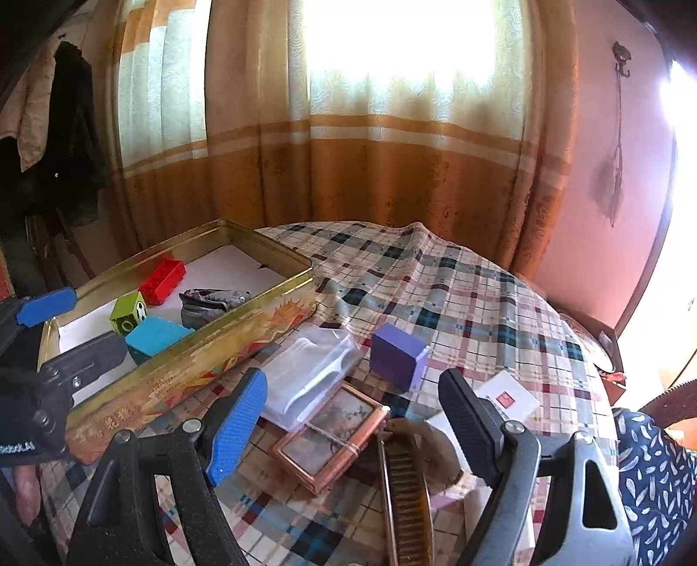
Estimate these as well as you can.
(1) Which is at less depth: the spot at (273, 490) or the spot at (509, 439)?
Solution: spot at (509, 439)
(2) Of the two, the spot at (390, 355) and the spot at (137, 270), which is closest to the camera?
Solution: spot at (390, 355)
(3) Give the depth of the spot at (398, 148) relative to the camera. Answer in cm. Round it.
Solution: 54
(4) Which has more distance from the camera: the spot at (189, 113) or the spot at (498, 324)?
Solution: spot at (189, 113)
(5) Distance between the spot at (189, 113) and the spot at (498, 324) please
Answer in cm. Round it.
Solution: 105
